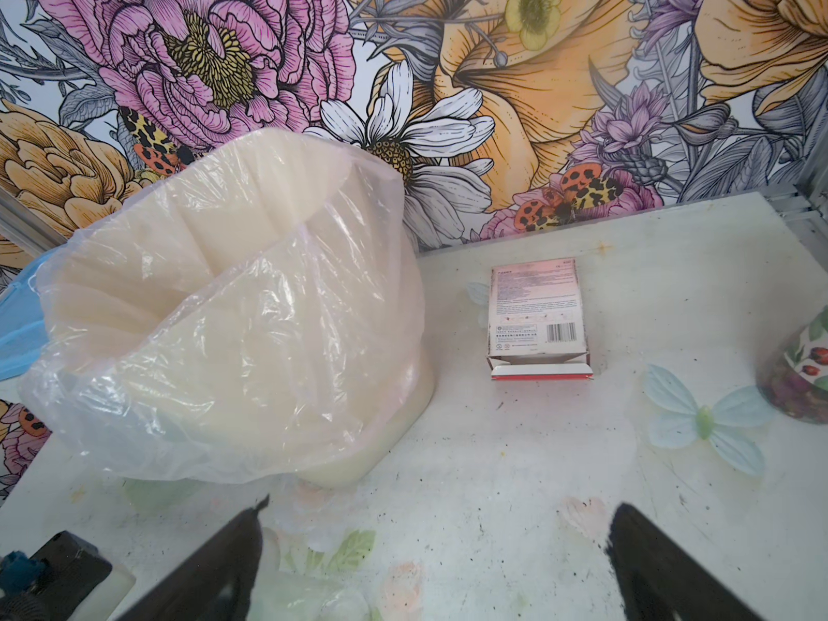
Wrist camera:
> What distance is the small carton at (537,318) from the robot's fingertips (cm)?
31.6 cm
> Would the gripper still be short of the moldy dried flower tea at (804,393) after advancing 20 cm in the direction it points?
no
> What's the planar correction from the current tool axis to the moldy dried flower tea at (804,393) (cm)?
right: 30.2 cm, down: 8.5 cm
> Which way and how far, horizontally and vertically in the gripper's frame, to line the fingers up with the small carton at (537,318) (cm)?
right: 11.2 cm, down: 7.8 cm
